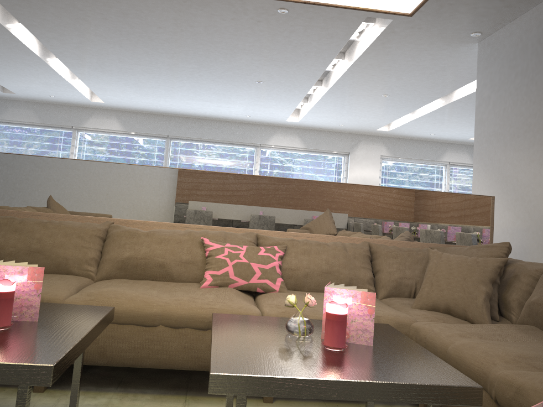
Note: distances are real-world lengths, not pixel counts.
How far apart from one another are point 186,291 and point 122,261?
39 centimetres

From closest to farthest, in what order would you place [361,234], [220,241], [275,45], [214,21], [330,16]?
[220,241]
[361,234]
[330,16]
[214,21]
[275,45]

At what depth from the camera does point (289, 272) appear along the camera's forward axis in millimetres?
2566

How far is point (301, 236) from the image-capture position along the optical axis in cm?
294

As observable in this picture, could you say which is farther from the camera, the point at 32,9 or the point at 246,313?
the point at 32,9

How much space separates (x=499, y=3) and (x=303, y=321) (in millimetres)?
3214

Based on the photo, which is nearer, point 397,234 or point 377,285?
point 377,285

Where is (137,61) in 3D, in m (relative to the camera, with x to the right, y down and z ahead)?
(-1.64, -1.73, 5.84)

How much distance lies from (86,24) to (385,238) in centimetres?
363

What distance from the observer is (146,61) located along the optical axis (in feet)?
19.1

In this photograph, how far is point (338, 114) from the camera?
26.0 ft

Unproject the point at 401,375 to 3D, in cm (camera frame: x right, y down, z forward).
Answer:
(32, 42, 125)

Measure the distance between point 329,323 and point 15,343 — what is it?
83 cm

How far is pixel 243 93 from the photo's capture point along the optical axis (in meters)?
7.02

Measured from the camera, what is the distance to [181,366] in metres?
2.03

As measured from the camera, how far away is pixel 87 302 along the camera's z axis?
200cm

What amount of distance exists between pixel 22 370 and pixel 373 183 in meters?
8.96

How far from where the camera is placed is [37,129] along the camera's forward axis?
359 inches

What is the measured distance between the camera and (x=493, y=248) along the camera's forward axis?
2.42m

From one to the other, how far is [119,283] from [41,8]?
328 centimetres

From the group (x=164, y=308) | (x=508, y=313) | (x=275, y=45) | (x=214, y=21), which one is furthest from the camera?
(x=275, y=45)

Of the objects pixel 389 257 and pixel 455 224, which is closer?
pixel 389 257

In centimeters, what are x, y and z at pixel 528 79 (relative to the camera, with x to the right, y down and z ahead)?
(194, -93, 364)
